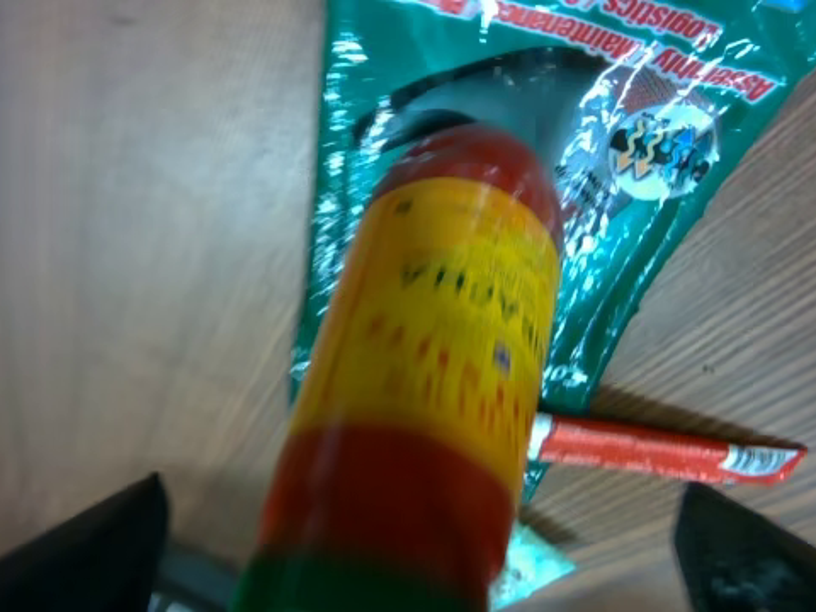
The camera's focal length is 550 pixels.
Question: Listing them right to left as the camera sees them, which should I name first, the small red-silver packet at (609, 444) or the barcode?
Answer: the barcode

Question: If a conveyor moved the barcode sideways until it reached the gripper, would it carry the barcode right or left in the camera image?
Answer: left

